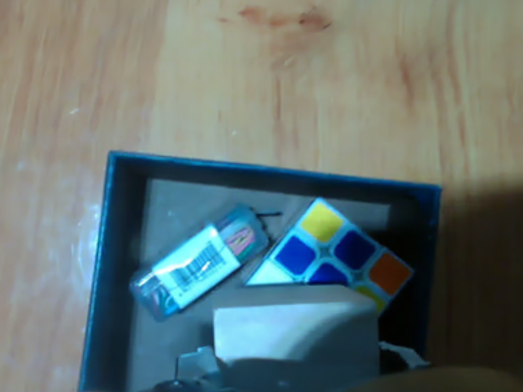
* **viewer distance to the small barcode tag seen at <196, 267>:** 29 cm.
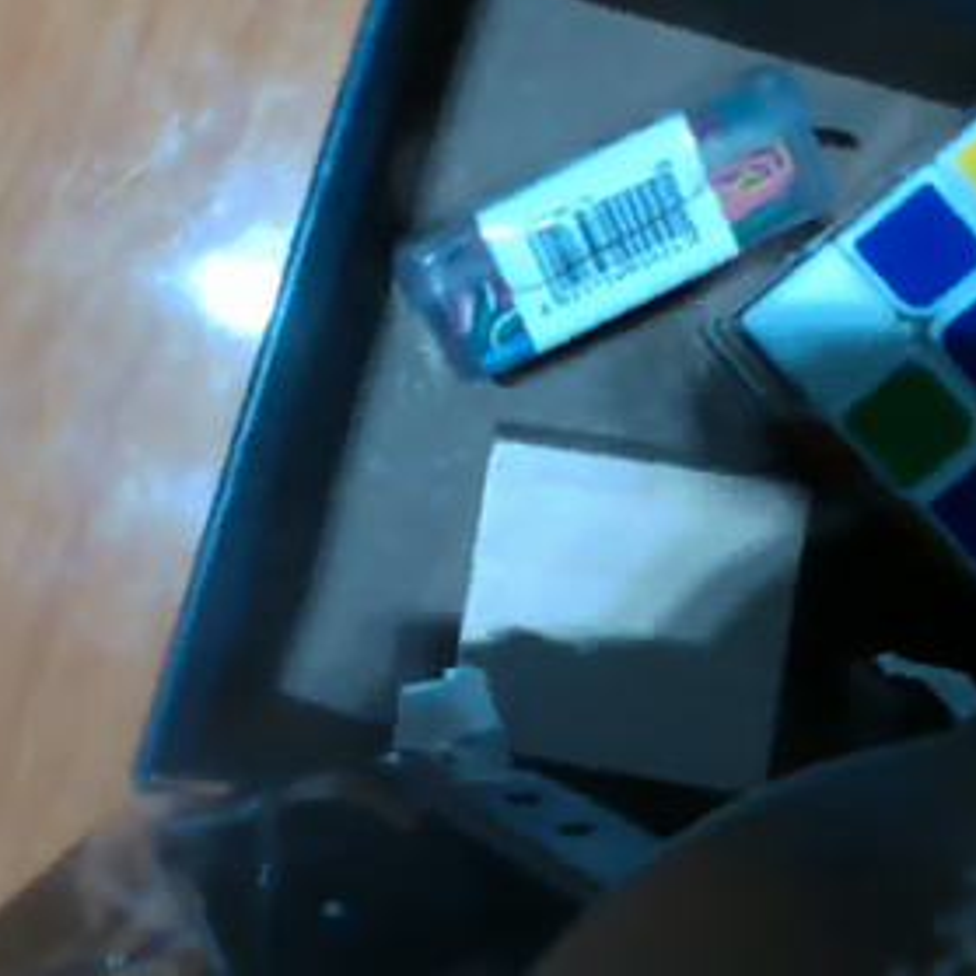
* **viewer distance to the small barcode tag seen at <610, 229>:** 25 cm.
